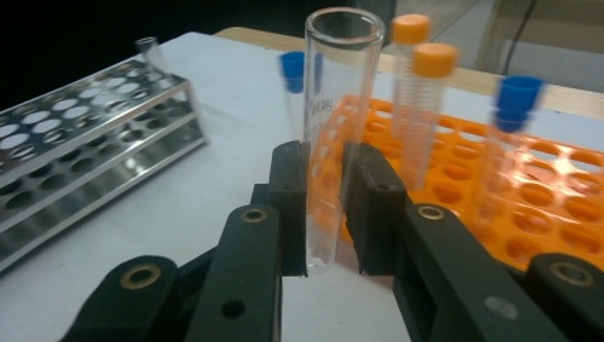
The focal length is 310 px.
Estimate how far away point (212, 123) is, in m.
0.358
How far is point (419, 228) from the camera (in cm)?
6.8
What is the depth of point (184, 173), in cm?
29.8
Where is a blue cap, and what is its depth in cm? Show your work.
Pixel: (292, 59)
Edge pixels: (292, 53), (292, 91)
Size in pixels = 91 - 53 = 38 px
Real size ≈ 2.1 cm
Distance = focal length · real size / size in pixels = 310 · 2.1 / 38 = 17.1 cm
